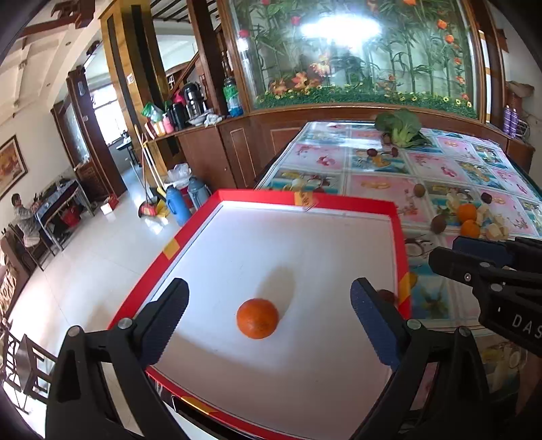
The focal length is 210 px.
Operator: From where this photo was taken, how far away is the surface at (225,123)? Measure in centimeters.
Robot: Approximately 133.1 cm
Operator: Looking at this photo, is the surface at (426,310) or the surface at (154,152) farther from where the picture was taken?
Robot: The surface at (154,152)
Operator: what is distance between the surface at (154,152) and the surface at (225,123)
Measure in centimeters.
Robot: Approximately 87.0 cm
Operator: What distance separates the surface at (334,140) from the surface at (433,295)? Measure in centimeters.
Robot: Approximately 47.0 cm
